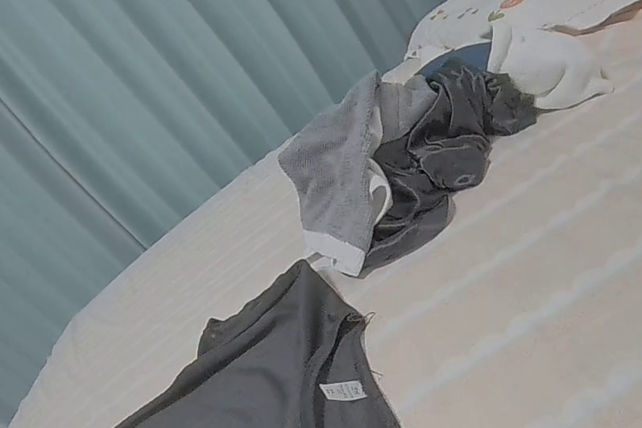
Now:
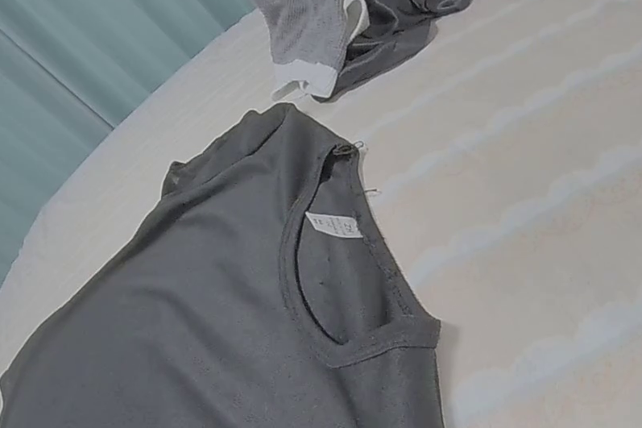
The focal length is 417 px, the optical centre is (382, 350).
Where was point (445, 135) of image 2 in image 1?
[468, 337]
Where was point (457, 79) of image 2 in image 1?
[476, 272]
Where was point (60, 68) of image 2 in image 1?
[95, 185]
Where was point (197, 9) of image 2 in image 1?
[222, 136]
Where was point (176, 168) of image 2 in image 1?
[212, 325]
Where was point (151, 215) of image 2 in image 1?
[188, 368]
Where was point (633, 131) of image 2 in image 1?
[638, 345]
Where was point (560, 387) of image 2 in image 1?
out of view
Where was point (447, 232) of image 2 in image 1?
out of view
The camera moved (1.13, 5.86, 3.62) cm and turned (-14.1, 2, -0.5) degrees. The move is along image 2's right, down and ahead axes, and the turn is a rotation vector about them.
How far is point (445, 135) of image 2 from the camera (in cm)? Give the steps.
Match in image 1: (468, 337)
Lens distortion: too large to triangulate
Estimated depth ≈ 25.3 cm
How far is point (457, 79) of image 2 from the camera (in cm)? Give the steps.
Match in image 1: (476, 272)
Lens distortion: too large to triangulate
Estimated depth ≈ 27.9 cm
